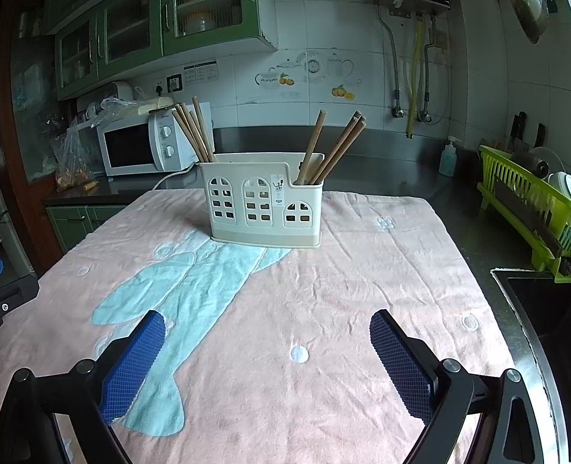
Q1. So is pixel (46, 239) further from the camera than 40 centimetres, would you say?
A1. Yes

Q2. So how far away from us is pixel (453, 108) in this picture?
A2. ~87.4 centimetres

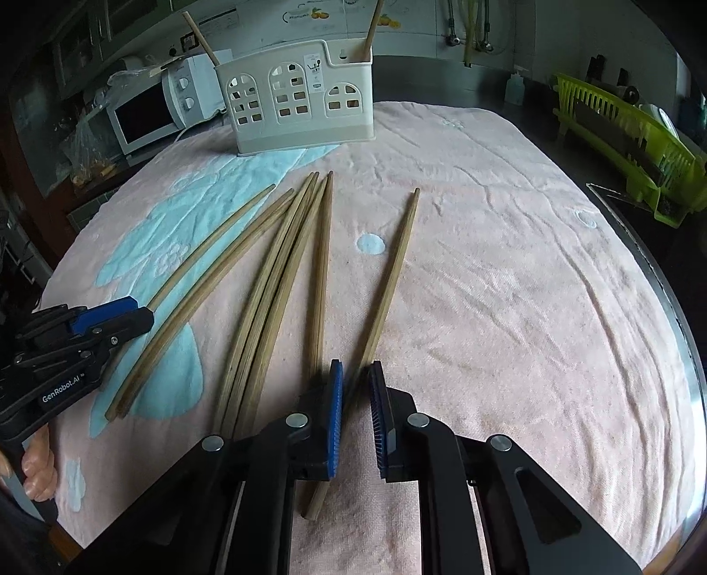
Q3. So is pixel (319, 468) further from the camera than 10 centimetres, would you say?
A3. No

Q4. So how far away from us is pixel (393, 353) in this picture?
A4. ~13.5 centimetres

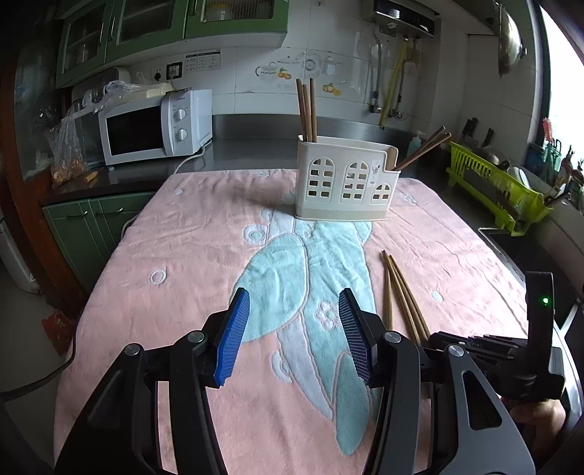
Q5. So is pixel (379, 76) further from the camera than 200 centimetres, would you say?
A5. No

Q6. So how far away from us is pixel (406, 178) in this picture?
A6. ~67.2 centimetres

